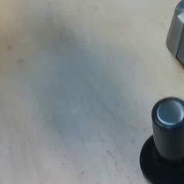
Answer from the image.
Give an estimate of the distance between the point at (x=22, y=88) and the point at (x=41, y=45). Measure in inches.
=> 1.9 inches
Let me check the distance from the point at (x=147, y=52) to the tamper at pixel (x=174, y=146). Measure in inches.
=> 5.0 inches
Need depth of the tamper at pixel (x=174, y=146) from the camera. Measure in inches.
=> 13.6 inches
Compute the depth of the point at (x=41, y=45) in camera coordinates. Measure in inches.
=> 18.7 inches
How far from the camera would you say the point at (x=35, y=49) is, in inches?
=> 18.6 inches
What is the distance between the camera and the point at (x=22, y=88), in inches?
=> 17.7 inches
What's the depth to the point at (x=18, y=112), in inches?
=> 17.2 inches
